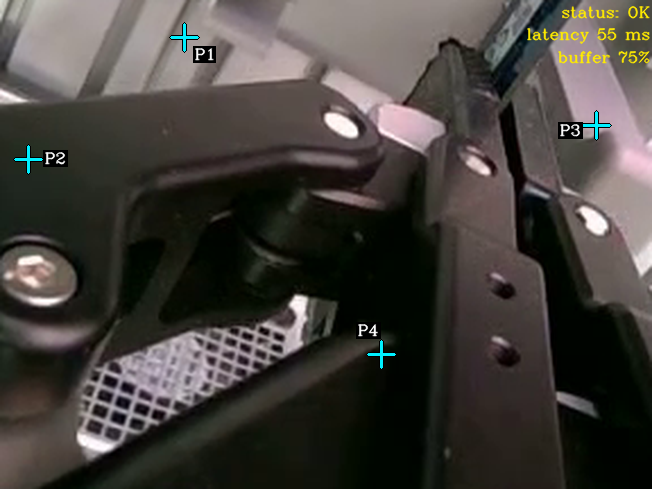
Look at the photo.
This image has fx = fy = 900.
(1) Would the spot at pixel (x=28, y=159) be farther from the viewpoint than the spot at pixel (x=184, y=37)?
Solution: nope
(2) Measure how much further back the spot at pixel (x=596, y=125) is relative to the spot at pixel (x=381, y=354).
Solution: approx. 165 mm
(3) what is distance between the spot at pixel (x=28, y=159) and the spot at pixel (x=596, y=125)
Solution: approx. 202 mm
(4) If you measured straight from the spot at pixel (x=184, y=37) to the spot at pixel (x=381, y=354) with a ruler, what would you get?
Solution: approx. 309 mm
